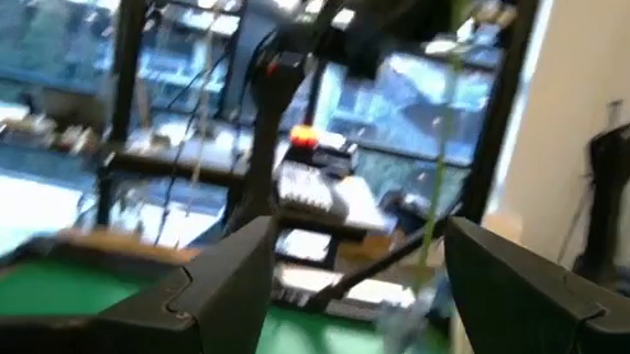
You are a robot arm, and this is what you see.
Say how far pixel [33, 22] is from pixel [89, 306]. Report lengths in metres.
3.416 m.
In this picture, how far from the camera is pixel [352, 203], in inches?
49.4 in.
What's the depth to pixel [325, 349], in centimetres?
62.5 cm.
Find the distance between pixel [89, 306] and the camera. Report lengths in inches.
24.2 in.
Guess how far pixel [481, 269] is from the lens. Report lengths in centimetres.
8.5 cm.
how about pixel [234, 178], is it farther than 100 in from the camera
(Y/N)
N.
